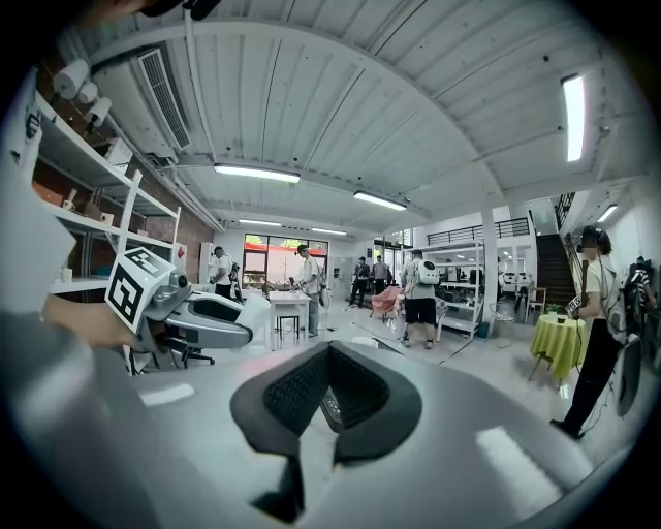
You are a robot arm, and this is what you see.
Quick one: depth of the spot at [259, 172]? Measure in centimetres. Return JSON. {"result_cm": 182.0}
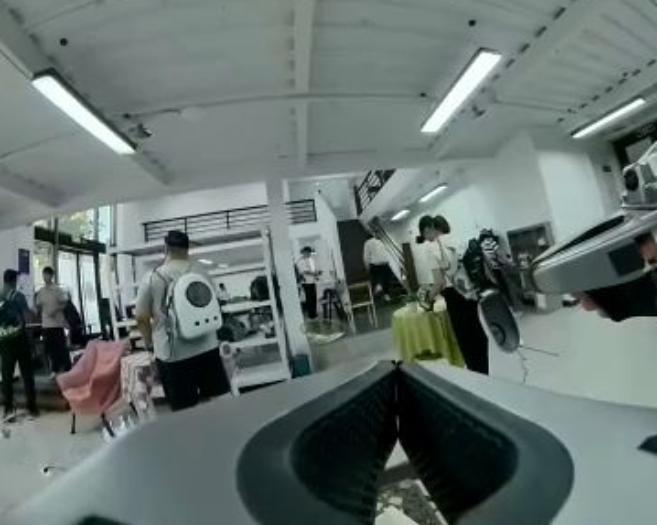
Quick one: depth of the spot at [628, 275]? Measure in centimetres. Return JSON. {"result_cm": 11.2}
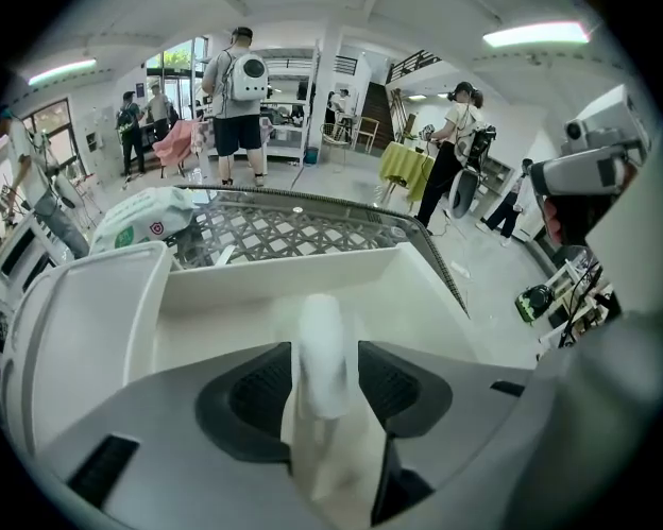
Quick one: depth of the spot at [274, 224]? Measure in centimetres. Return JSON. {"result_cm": 26.5}
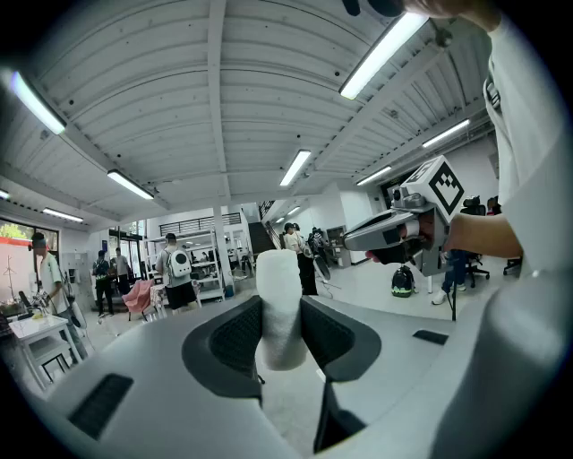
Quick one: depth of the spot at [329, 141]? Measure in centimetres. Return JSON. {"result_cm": 227.4}
